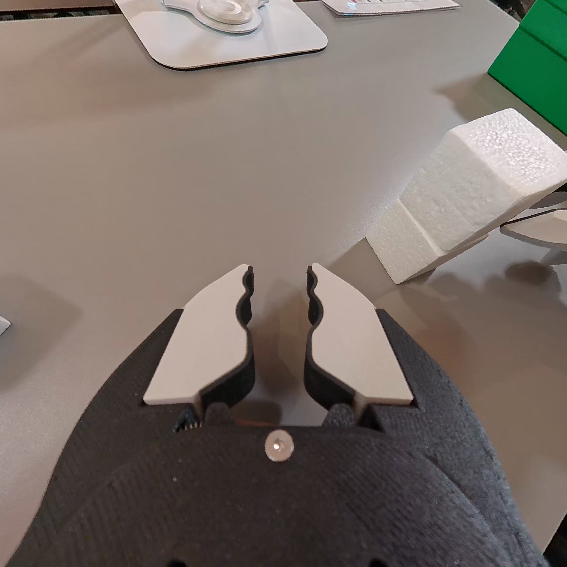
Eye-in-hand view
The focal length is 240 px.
1. Of the two, the spot at (226, 27) and the spot at (499, 3), which one is farther back?
The spot at (499, 3)
2. Which of these is closer to the viewer: the spot at (172, 344) or the spot at (555, 518)?
The spot at (172, 344)
3. Quick check: how far is the spot at (226, 27) from the spot at (555, 518)? Use centimeters.
Roughly 51.6 cm
4. hey which is further back, the spot at (63, 203) or the spot at (365, 375)
The spot at (63, 203)
5. How far does the spot at (365, 375) sit from the spot at (172, 344)? Use centimeters.
Roughly 6.1 cm
6. What is the depth value of the spot at (248, 378)? Use centimeters.
Roughly 7.4 cm
